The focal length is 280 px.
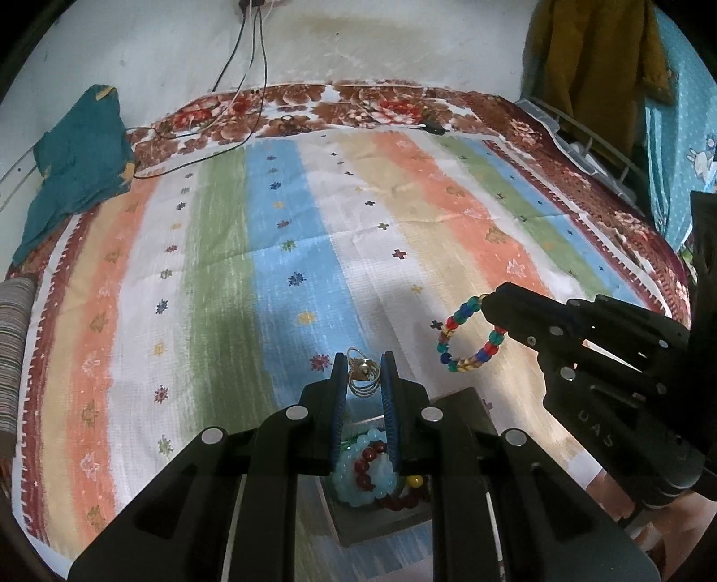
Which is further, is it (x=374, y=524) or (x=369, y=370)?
(x=374, y=524)

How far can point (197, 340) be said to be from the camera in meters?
0.27

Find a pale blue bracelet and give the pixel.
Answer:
(372, 484)

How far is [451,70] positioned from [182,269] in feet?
3.90

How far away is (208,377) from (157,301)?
14.3 centimetres

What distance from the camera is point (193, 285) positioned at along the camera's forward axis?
1.044ft

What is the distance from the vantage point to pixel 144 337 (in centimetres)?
26.1

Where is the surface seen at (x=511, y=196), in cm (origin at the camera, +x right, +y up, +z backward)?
(34.8, 23.5, -55.4)

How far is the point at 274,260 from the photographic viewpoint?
36.0cm

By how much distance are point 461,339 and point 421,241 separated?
165 mm

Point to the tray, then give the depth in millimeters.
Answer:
(466, 403), 203 millimeters

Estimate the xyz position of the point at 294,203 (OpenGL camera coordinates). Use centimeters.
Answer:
(-11.7, 15.6, -43.7)

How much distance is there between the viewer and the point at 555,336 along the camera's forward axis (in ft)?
0.33

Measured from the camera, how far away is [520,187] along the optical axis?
59.8 cm

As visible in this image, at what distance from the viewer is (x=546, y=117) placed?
84.3 cm

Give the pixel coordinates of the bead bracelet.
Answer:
(471, 334)

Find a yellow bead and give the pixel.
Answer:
[415,481]

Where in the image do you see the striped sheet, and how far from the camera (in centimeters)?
[287,233], 39.3 centimeters

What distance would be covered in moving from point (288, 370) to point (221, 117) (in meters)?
0.83

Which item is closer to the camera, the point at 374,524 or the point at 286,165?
the point at 374,524

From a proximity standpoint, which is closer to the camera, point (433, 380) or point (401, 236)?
point (433, 380)

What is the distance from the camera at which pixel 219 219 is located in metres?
0.40

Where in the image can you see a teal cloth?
(81, 166)
